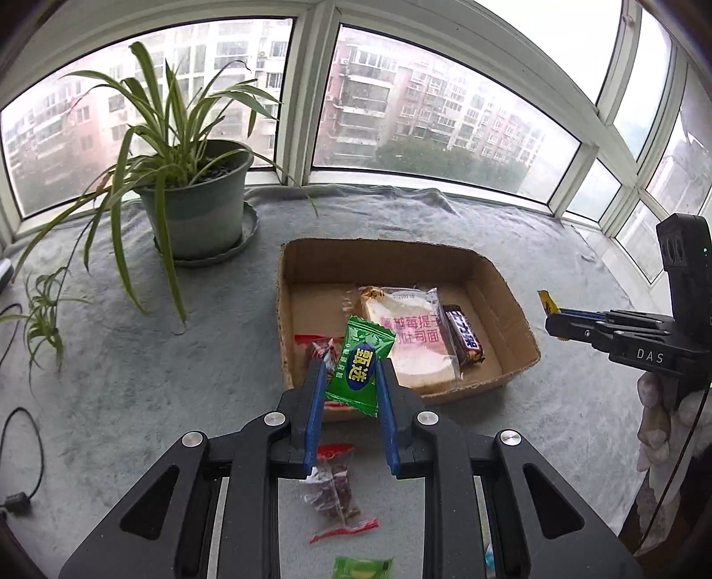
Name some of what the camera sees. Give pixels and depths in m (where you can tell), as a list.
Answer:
- grey-carpeted counter (134, 374): 0.198 m
- shallow brown cardboard box (515, 310): 0.280 m
- green crinkled candy wrapper (359, 366): 0.123 m
- red-ended clear sweet bag (335, 492)

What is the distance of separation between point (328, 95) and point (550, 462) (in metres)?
0.628

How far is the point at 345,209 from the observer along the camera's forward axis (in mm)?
443

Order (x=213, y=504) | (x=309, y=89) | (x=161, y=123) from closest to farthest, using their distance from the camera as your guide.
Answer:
(x=213, y=504)
(x=161, y=123)
(x=309, y=89)

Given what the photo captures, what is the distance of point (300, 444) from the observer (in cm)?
7.0

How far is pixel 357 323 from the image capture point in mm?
135

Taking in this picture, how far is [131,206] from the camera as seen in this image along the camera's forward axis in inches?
13.09

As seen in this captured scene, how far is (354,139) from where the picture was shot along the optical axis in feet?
1.505

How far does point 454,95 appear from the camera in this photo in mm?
417

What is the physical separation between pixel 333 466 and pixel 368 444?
4.3 cm

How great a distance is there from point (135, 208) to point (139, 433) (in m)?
0.361

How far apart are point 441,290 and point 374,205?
21.0cm

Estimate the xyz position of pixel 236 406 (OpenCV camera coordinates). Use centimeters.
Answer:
(-10.0, 9.7, 21.1)

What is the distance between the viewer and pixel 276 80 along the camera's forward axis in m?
0.328

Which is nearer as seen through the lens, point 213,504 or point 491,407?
point 213,504

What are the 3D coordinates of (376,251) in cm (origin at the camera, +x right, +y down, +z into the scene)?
(2.9, -5.0, 30.2)

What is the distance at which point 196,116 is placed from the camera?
0.182 metres
